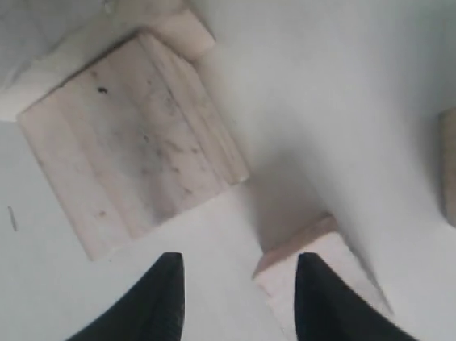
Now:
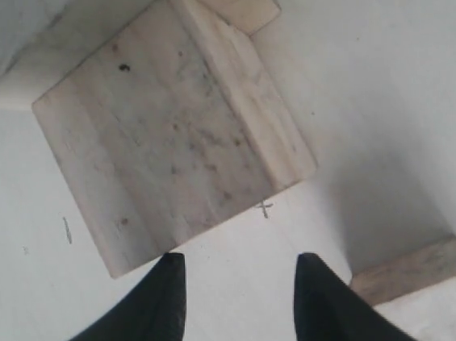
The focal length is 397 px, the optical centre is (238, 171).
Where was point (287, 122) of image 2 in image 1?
[228, 134]
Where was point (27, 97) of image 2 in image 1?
[14, 110]
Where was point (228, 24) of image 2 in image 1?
[179, 56]
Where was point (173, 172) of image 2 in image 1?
[144, 173]
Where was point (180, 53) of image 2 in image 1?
[150, 82]
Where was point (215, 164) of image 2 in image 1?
[177, 167]
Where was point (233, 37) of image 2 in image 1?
[186, 66]
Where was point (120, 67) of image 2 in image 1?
[99, 89]
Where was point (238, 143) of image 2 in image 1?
[196, 152]
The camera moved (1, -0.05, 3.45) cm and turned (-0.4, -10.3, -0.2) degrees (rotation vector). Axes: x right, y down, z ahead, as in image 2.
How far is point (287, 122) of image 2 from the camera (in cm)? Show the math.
In image 1: (228, 134)
Lens distortion: small
With the camera's turn undone = (228, 134) rotated by (0.4, 10.3, 0.2) degrees = (300, 131)
Shift in x = 300 - 287 = 13 px
Pixels from centre = 300 - 238 = 62 px
Depth = (focal length * move right - pixels from centre * move ahead) / shift = (397 * 1 - 62 * 3.45) / 13 = (397 - 213.9) / 13 = 183.1 / 13 = 14.1 cm
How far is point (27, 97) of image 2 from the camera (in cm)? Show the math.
In image 1: (14, 110)
Lens distortion: small
With the camera's turn undone = (14, 110) rotated by (0.4, 10.3, 0.2) degrees = (100, 111)
Shift in x = 100 - 27 = 73 px
Pixels from centre = 100 - 238 = -138 px
Depth = (focal length * move right - pixels from centre * move ahead) / shift = (397 * 1 - (-138) * 3.45) / 73 = (397 - (-476.1)) / 73 = 873.1 / 73 = 12.0 cm
